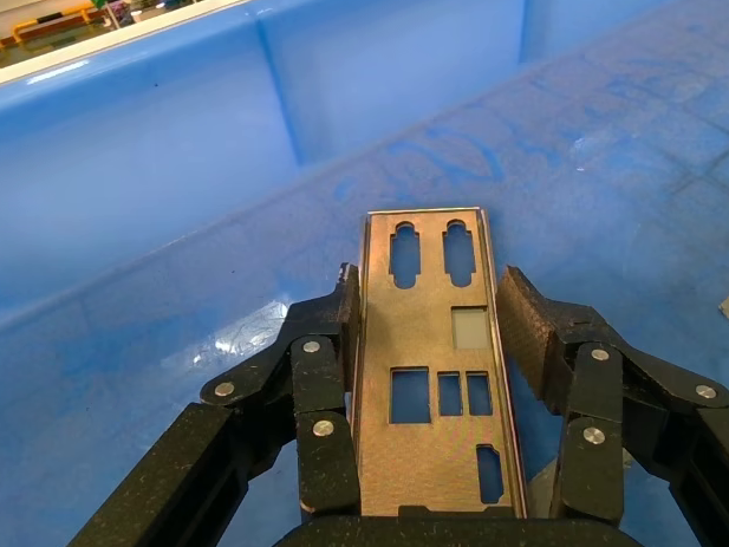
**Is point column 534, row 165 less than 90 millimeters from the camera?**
no

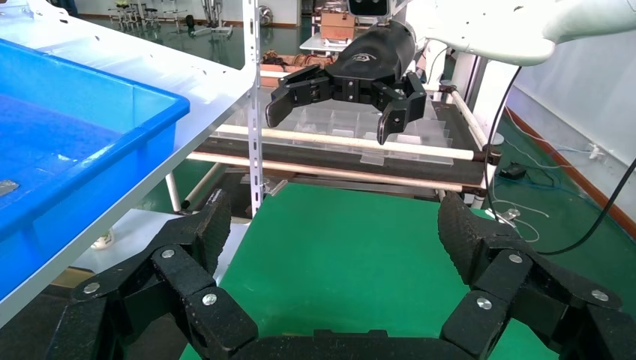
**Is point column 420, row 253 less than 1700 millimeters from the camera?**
yes

